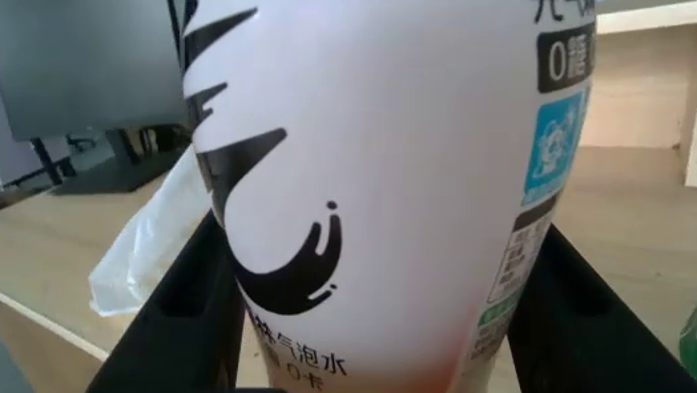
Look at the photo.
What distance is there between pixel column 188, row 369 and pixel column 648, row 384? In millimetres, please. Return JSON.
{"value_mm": 72}

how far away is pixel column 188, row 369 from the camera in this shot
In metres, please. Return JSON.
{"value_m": 0.070}

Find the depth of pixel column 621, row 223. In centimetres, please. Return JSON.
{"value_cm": 40.6}

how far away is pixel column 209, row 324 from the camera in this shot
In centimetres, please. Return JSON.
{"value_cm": 8.0}

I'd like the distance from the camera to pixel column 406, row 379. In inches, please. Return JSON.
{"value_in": 3.2}

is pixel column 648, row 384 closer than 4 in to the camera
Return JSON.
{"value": true}

